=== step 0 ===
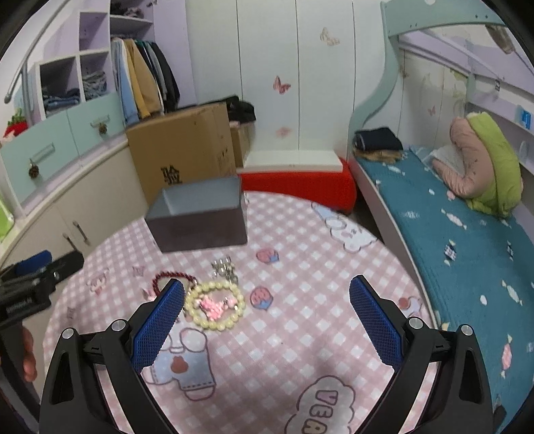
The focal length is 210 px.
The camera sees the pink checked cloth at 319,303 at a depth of 223 mm.
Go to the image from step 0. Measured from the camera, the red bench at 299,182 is 1313 mm away.
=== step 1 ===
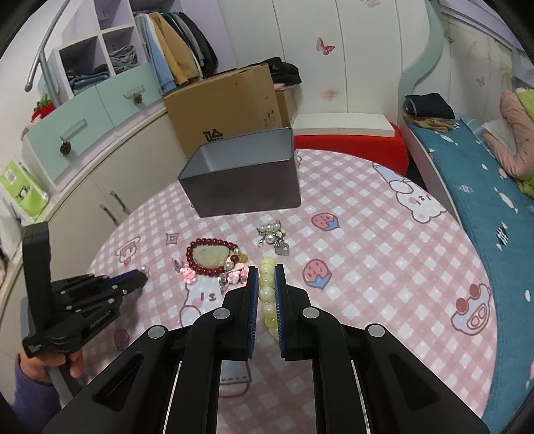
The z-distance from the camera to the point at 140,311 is 196 mm.
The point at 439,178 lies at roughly 673 mm from the camera.
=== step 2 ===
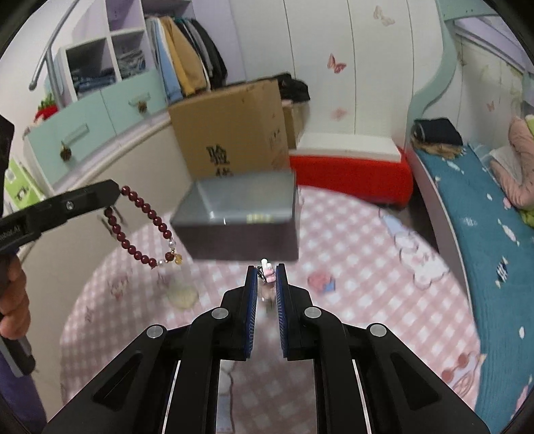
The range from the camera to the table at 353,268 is 220 mm.
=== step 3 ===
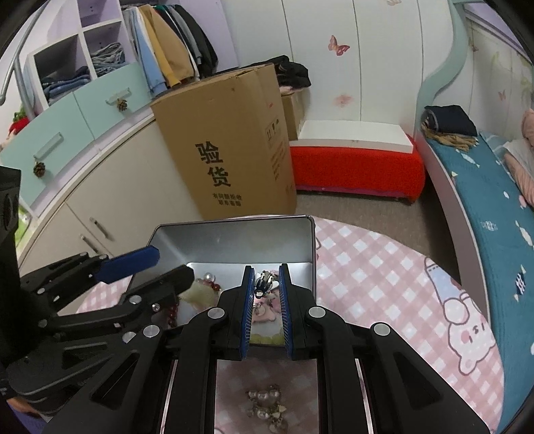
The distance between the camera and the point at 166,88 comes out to 765 mm.
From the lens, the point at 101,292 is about 221 mm away.
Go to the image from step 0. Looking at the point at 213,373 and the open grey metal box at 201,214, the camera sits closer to the point at 213,373.
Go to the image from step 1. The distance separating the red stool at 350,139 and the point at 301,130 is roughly 306 mm.
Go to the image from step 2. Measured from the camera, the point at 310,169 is 1224 mm away.
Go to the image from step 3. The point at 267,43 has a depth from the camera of 951 mm.
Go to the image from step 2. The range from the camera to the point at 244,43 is 1078 mm.
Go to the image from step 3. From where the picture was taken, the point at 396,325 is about 138 mm away.
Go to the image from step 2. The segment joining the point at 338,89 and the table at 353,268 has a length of 1360 mm.
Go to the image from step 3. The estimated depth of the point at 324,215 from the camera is 1200 mm.
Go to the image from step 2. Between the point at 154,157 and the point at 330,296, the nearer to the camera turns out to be the point at 330,296.
